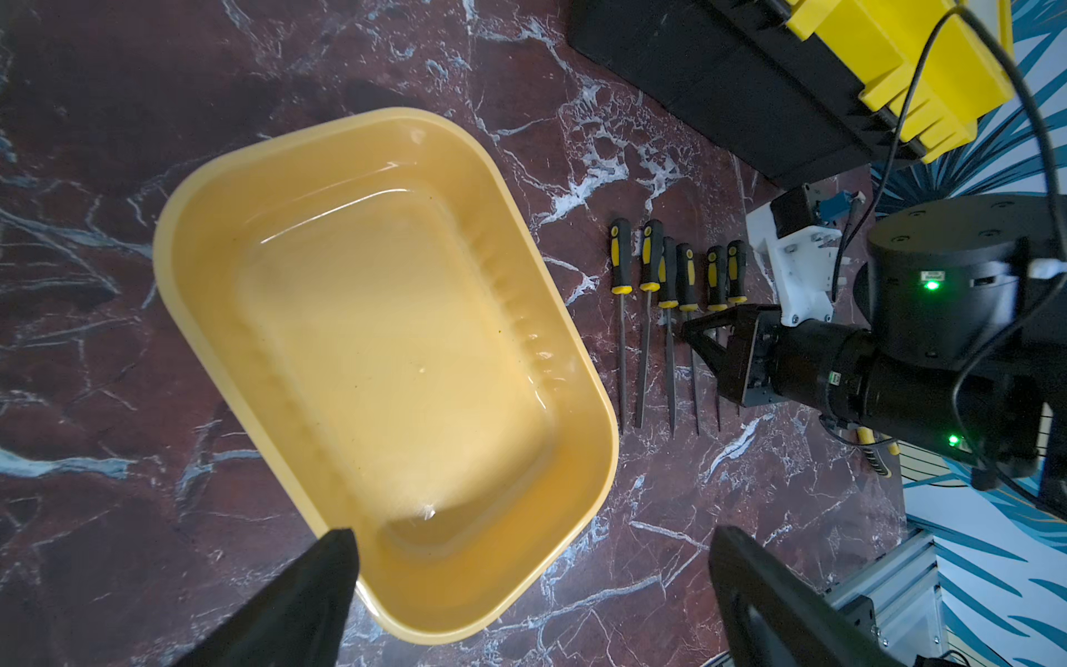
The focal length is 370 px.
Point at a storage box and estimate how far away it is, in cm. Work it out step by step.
Position in the image: (190, 242)
Edges: (268, 140), (545, 569)
Size in the image = sqrt((545 - 268)^2 + (569 - 140)^2) = 511 px
Physical size ≈ 24.5 cm
Distance = focal length * physical size / size in the image = 370 * 24.5 / 511 = 17.7 cm
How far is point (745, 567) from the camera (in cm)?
8.1
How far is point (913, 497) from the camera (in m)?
0.597
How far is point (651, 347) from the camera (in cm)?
35.0
